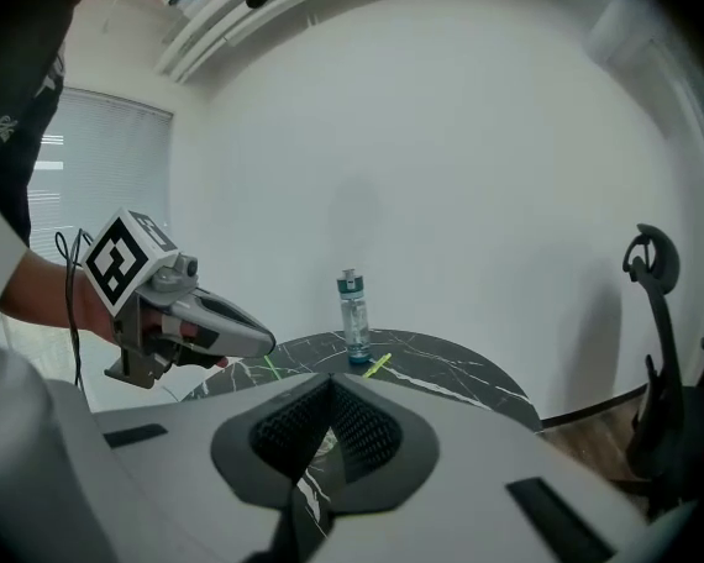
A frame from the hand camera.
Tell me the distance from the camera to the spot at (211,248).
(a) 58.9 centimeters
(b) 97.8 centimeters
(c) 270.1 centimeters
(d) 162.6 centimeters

(b) 97.8 centimeters

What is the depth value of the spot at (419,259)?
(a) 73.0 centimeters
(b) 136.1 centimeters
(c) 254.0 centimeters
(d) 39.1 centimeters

(a) 73.0 centimeters

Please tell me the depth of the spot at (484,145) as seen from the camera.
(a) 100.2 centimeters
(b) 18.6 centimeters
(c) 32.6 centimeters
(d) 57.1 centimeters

(d) 57.1 centimeters

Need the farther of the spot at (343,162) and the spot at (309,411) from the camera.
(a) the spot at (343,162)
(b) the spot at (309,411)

(a) the spot at (343,162)

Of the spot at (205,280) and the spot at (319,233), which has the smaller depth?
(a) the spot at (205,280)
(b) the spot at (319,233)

(b) the spot at (319,233)

